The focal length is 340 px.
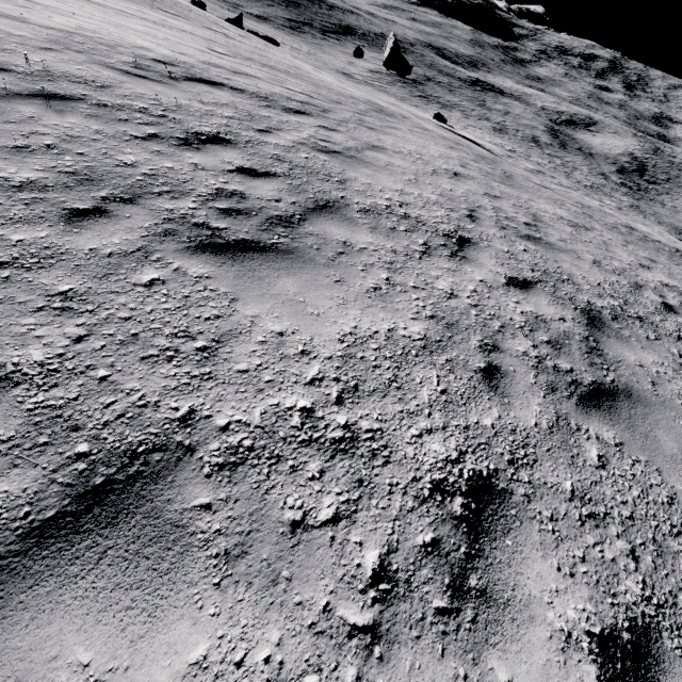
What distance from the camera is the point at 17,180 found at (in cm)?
326

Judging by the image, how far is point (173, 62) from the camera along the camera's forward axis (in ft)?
26.8

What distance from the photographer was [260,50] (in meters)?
15.6

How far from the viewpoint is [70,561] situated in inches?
60.3

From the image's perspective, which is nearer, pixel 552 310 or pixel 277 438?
pixel 277 438

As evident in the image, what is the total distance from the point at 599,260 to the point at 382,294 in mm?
6223

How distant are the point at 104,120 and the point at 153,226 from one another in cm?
266

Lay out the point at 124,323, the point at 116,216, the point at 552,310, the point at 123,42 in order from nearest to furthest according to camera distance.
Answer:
1. the point at 124,323
2. the point at 116,216
3. the point at 552,310
4. the point at 123,42

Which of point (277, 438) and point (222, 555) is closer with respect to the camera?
point (222, 555)

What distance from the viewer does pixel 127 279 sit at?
2793 millimetres

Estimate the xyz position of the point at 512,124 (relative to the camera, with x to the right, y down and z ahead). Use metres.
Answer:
(28.57, -36.23, 56.97)

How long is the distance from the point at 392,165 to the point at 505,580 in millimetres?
7232

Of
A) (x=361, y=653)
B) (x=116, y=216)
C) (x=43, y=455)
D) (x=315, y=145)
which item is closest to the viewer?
(x=361, y=653)

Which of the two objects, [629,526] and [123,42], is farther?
[123,42]

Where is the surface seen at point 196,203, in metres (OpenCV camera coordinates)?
(-1.64, -1.57, 3.87)

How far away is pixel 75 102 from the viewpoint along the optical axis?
4793 millimetres

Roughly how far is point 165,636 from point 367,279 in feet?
10.6

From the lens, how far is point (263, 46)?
19.0 m

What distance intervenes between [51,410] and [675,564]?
426 cm

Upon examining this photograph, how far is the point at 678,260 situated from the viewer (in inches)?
439

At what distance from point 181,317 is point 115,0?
58.8 ft

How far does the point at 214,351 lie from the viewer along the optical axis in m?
2.55

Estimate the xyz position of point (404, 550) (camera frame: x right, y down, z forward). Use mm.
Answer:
(363, 1200, 1954)
